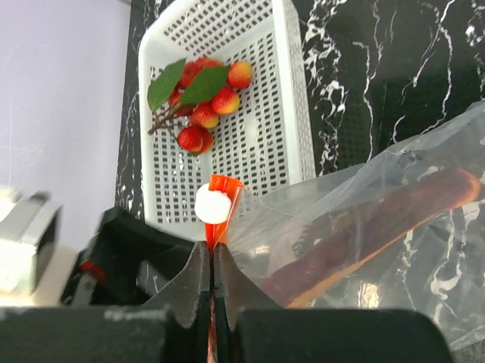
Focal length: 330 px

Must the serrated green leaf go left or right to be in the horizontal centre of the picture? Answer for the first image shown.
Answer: Right
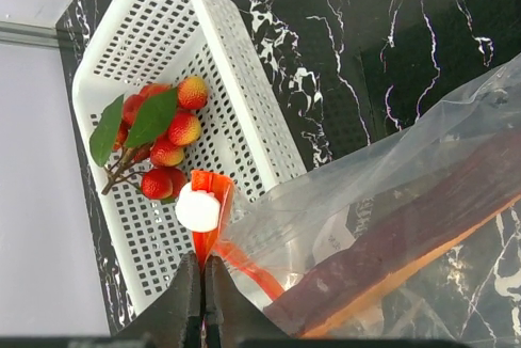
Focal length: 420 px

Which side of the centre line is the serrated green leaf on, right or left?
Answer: Left
